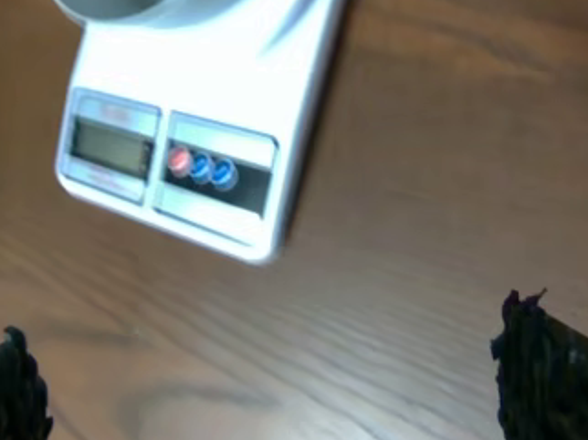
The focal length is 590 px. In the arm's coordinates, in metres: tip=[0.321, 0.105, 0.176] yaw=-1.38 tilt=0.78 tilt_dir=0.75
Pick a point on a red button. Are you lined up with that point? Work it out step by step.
Red button: at (179, 156)
Spot straight below the gripper: (449, 324)
Offset right in the picture ~ -0.129 m
Offset up in the picture ~ 0.083 m
Picture right, in the arm's axes = (cos(yaw), sin(yaw)) = (cos(-1.38), sin(-1.38)) = (0.190, -0.982)
Picture up, in the arm's axes = (-sin(yaw), cos(yaw)) = (0.982, 0.190)
Move = offset right * picture right + offset up * picture up = -0.129 * (0.190, -0.982) + 0.083 * (0.982, 0.190) = (0.057, 0.142) m
Target = tip + move = (0.321, 0.105) + (0.057, 0.142) = (0.378, 0.247) m
Length of the move = sqrt(0.057**2 + 0.142**2) = 0.153 m
Lined up (within 0.02 m)? 0.153 >= 0.02, so no
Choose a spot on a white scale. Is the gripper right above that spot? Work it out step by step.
White scale: at (192, 95)
Spot straight below the gripper: (449, 324)
Offset right in the picture ~ -0.118 m
Offset up in the picture ~ 0.112 m
Picture right, in the arm's axes = (cos(yaw), sin(yaw)) = (cos(-1.38), sin(-1.38)) = (0.190, -0.982)
Picture up, in the arm's axes = (-sin(yaw), cos(yaw)) = (0.982, 0.190)
Move = offset right * picture right + offset up * picture up = -0.118 * (0.190, -0.982) + 0.112 * (0.982, 0.190) = (0.088, 0.137) m
Target = tip + move = (0.321, 0.105) + (0.088, 0.137) = (0.409, 0.242) m
Length of the move = sqrt(0.088**2 + 0.137**2) = 0.163 m
Lined up (within 0.02 m)? 0.163 >= 0.02, so no
